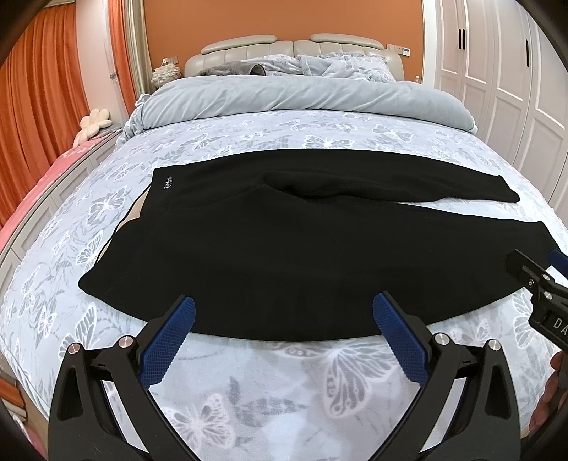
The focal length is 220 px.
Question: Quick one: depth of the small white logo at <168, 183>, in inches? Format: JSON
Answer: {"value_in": 15.7}

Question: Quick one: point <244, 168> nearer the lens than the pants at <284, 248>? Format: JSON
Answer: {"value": false}

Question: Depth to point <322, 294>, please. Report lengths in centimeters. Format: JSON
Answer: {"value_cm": 21.0}

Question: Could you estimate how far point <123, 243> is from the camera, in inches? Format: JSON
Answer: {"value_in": 10.8}

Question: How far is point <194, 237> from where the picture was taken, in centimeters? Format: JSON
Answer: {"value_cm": 27.5}

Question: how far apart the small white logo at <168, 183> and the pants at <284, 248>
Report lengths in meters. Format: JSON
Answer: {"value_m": 0.302}

